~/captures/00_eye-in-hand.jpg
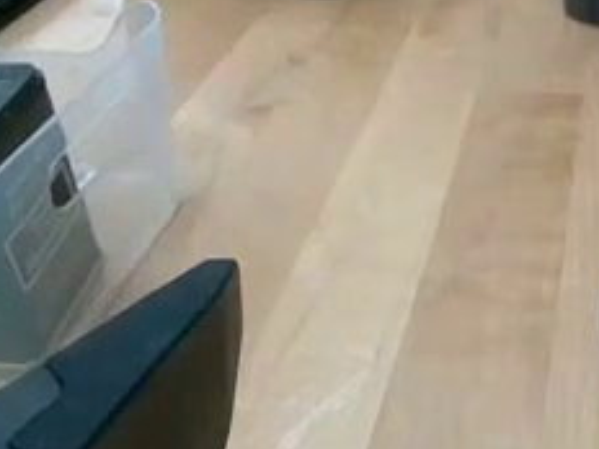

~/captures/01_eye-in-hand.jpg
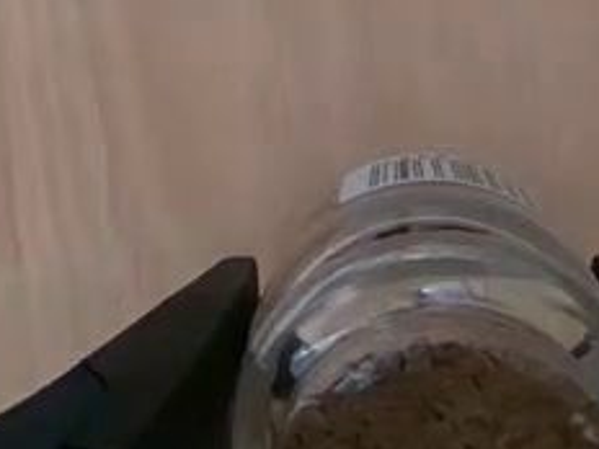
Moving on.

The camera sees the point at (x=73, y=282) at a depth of 13.7 cm.
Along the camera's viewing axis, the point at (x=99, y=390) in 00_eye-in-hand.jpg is 7.2 cm out.
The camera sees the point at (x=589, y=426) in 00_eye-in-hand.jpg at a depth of 23.9 cm.
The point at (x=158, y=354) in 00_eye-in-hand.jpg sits 7.9 cm from the camera.
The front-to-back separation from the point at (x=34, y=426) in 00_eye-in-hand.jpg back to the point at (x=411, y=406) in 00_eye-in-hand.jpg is 18.7 cm.
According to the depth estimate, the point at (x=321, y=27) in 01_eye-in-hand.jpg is 13.8 cm from the camera.
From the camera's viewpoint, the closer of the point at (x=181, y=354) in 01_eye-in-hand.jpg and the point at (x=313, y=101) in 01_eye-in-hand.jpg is the point at (x=181, y=354) in 01_eye-in-hand.jpg.
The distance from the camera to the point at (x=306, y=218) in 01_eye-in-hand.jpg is 13.7 cm.
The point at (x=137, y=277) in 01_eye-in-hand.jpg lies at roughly 13.7 cm from the camera.
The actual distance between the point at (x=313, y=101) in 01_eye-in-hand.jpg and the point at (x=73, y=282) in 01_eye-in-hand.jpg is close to 4.9 cm.
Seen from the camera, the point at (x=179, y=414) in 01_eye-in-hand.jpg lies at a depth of 7.3 cm.
